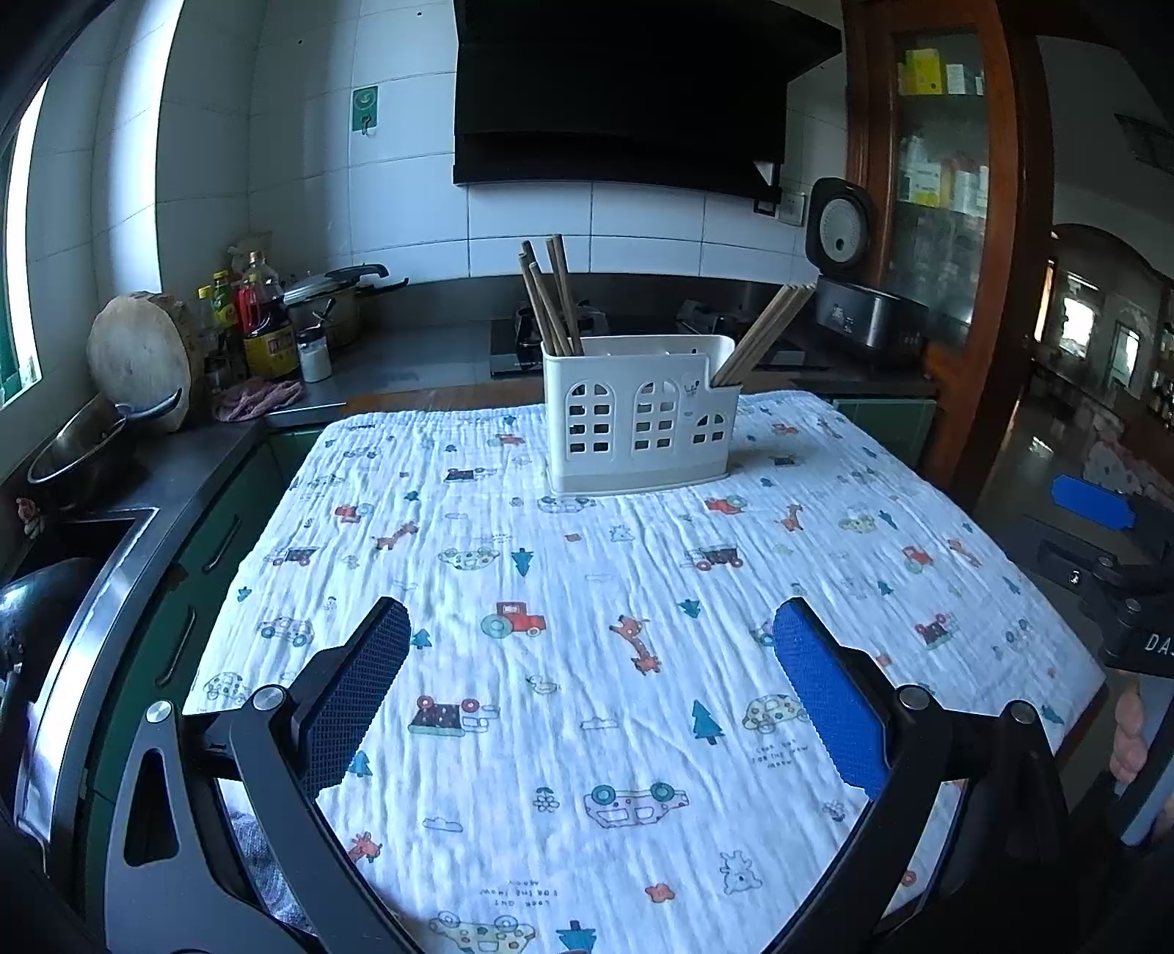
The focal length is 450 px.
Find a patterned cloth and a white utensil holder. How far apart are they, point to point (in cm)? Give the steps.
Patterned cloth: at (593, 759), depth ≈ 22.3 cm
White utensil holder: at (633, 412), depth ≈ 41.3 cm
Difference in the image plane ≈ 22.5 cm
Depth difference = 41.3 - 22.3 = 19.0 cm
Distance = √(difference in the image plane² + depth difference²) = √(22.5² + 19.0²) = 29.4 cm
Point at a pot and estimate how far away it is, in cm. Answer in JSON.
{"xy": [340, 282], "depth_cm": 87.2}
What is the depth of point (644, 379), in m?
0.397
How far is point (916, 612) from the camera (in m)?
0.303
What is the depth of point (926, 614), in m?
0.299
